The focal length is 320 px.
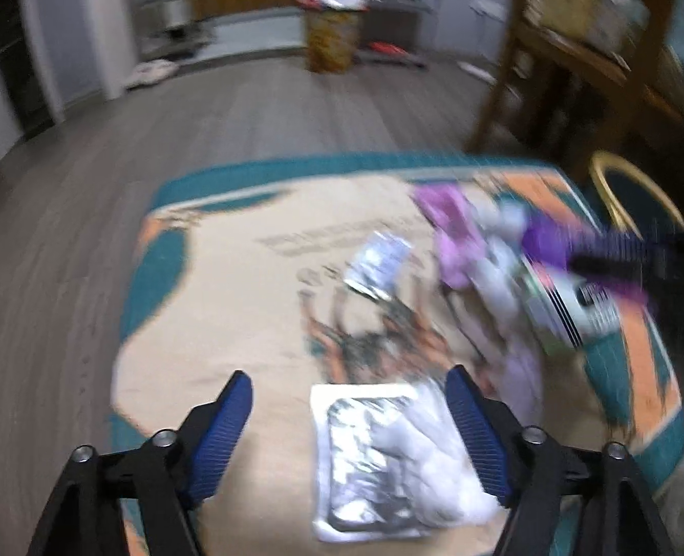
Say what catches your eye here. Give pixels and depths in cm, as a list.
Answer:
- silver foil packet [375,462]: 15.1 cm

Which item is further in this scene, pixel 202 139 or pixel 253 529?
pixel 202 139

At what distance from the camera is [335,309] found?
0.220 meters

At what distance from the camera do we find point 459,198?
25.6cm

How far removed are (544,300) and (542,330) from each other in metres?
0.020

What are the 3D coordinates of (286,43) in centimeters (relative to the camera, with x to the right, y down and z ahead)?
(-32.7, -137.1, 144.0)

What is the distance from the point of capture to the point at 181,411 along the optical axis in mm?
169

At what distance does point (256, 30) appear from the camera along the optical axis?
1.753m

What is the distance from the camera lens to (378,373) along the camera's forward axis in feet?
0.639

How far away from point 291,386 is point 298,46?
179.2 centimetres

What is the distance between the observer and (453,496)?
12.9 cm

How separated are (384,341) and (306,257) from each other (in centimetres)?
8.9

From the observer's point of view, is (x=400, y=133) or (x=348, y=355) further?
(x=400, y=133)

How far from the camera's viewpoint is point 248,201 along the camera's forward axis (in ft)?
0.902

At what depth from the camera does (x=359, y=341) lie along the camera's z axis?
0.681 feet

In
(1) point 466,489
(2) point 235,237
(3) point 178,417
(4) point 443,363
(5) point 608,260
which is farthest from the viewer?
(2) point 235,237

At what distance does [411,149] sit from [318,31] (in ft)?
2.212

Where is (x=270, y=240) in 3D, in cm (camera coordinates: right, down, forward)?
(-5.8, -3.0, 25.1)
